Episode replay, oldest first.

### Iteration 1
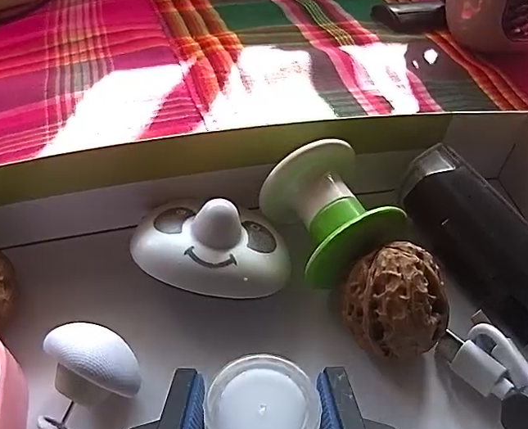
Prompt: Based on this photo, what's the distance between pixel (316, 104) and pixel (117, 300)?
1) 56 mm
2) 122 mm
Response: 2

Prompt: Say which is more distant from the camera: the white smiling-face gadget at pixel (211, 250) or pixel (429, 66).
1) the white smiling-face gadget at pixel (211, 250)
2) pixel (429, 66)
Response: 2

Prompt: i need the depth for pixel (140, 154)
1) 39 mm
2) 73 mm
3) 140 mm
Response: 3

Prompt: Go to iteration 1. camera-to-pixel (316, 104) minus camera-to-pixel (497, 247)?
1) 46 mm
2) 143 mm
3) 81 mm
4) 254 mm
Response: 3


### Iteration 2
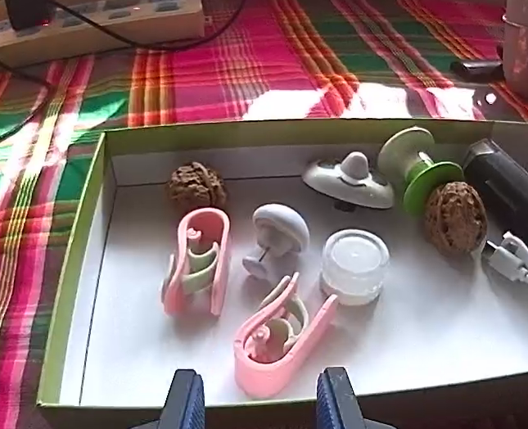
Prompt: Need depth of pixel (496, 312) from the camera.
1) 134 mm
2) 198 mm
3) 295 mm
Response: 2

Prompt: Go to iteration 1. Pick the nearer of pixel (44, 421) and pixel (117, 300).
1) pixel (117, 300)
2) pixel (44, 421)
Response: 2

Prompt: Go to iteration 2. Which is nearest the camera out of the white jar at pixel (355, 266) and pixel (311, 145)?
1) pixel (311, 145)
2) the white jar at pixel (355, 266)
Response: 2

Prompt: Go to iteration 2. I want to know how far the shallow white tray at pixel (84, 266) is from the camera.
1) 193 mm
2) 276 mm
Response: 1

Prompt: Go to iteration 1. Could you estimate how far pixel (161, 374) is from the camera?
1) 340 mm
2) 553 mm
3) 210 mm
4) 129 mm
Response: 4

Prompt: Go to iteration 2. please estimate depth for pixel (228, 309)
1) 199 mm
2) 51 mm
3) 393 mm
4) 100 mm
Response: 1

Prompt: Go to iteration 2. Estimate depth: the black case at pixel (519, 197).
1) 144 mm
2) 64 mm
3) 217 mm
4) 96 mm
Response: 3

